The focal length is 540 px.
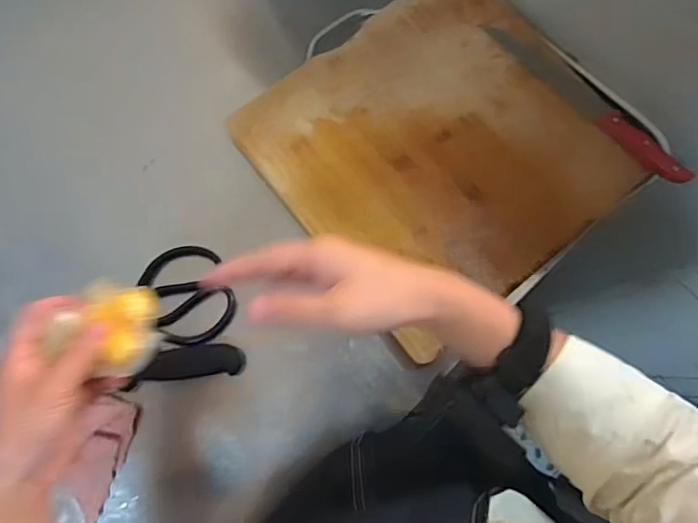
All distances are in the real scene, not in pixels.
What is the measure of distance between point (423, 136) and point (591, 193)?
190 millimetres

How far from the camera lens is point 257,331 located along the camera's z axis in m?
0.570

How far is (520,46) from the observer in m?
0.623

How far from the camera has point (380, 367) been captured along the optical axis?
1.852 feet

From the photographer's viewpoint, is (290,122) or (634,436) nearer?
(634,436)

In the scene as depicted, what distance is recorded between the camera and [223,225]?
1.151 m

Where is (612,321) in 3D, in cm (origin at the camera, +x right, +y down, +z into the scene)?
(46.5, 10.5, 96.0)

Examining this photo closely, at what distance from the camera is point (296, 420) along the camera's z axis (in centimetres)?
56.2

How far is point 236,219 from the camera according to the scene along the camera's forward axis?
3.796 feet

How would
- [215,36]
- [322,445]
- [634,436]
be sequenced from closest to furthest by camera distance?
[634,436], [322,445], [215,36]

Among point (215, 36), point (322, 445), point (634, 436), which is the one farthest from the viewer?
point (215, 36)

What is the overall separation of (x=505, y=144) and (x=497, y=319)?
310mm

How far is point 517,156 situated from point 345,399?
1.052 ft

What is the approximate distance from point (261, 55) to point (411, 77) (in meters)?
0.523

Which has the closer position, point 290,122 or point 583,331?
point 290,122

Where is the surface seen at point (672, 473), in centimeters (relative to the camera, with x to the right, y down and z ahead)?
(18.9, 12.4, 32.0)

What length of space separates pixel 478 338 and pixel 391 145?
303 millimetres

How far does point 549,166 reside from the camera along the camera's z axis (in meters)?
0.586

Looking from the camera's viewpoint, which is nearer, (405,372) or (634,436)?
(634,436)

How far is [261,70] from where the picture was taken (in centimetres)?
105.2

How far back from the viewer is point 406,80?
0.611 m

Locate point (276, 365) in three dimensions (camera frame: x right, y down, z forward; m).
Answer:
(-0.076, 0.108, 0.571)

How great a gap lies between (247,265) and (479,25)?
446mm
